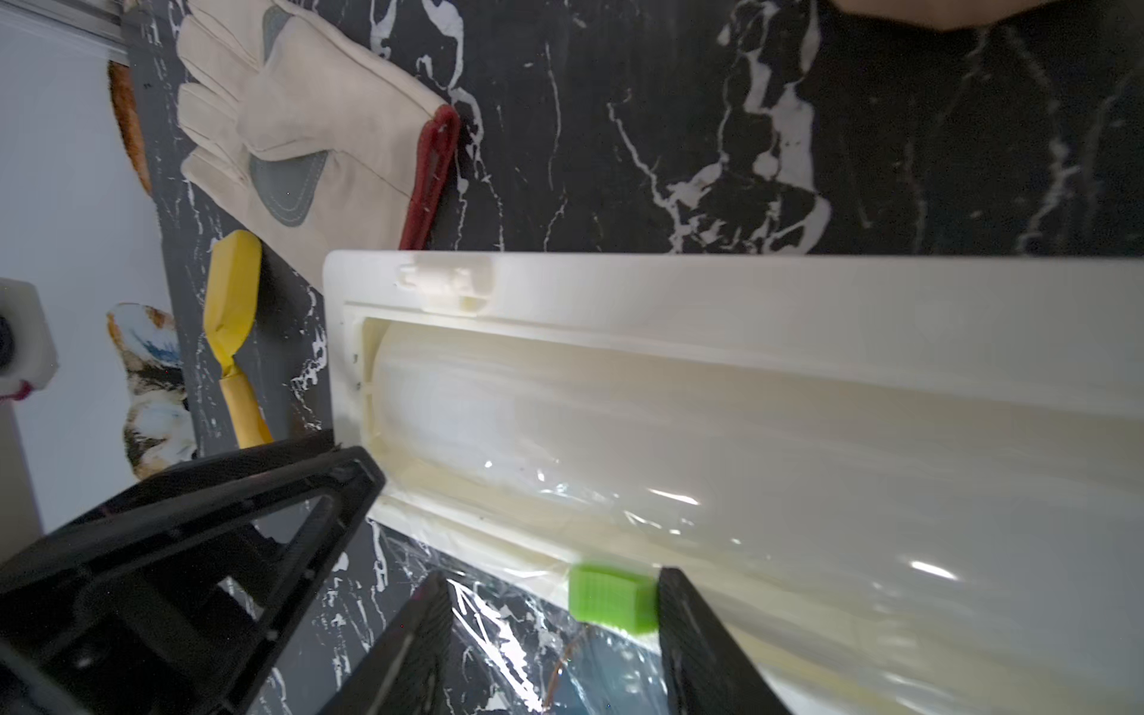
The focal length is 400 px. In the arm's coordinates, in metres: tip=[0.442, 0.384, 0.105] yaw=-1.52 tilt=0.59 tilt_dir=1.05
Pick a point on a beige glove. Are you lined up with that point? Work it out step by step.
Beige glove: at (323, 137)
Going straight down, the gripper lands at: (657, 462)
Error right in the picture ≈ -0.190 m
Error up in the picture ≈ 0.146 m
Picture right, in the arm's axes = (cos(yaw), sin(yaw)) = (cos(-1.52), sin(-1.52)) = (0.051, -0.999)
Picture up, in the arm's axes = (-sin(yaw), cos(yaw)) = (0.999, 0.051)
Move = error right × picture right + error up × picture up = -0.190 × (0.051, -0.999) + 0.146 × (0.999, 0.051) = (0.136, 0.197) m
New position = tip + move = (0.442, 0.384) + (0.136, 0.197) = (0.578, 0.581) m
Distance to move = √(0.136² + 0.197²) = 0.239 m
Lined up (within 0.02 m)? 0.239 ≥ 0.02, so no
